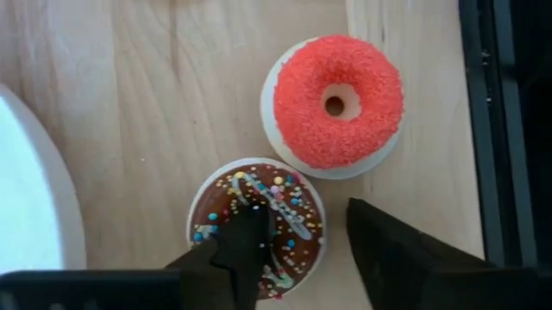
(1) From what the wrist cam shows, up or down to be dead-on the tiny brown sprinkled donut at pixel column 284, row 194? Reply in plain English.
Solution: To aim directly at the tiny brown sprinkled donut at pixel column 284, row 194, the end effector must shift, in its own camera frame, up.
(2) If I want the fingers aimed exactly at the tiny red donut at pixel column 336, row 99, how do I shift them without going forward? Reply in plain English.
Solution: Pointing the fingers straight at the tiny red donut at pixel column 336, row 99 calls for a shift of 0.4 in to the right and 1.6 in up.
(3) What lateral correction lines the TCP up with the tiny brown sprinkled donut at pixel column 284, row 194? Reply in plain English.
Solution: The left/right gap between the gripper fingers and the tiny brown sprinkled donut at pixel column 284, row 194 measures 0.3 in to the left.
